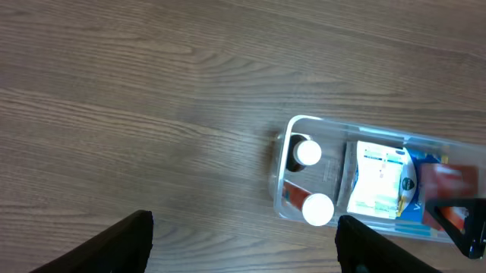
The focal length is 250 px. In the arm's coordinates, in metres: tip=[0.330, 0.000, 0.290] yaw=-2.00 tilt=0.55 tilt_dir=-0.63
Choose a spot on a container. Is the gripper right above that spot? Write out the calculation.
Container: at (317, 177)
Spot straight below the gripper: (221, 173)
Error right in the image ≈ 0.159 m
Error up in the image ≈ -0.008 m
Image right, in the arm's axes = (cos(yaw), sin(yaw)) = (cos(-2.00), sin(-2.00)) = (-0.416, -0.909)
Image up, in the arm's axes = (-sin(yaw), cos(yaw)) = (0.909, -0.416)
Move = error right × image right + error up × image up = 0.159 × (-0.416, -0.909) + (-0.008) × (0.909, -0.416) = (-0.073, -0.141) m
Target = tip + move = (0.330, 0.000) + (-0.073, -0.141) = (0.257, -0.141) m
Length of the move = √((-0.073)² + (-0.141)²) = 0.159 m
Lined up (within 0.02 m)? 0.159 ≥ 0.02, so no
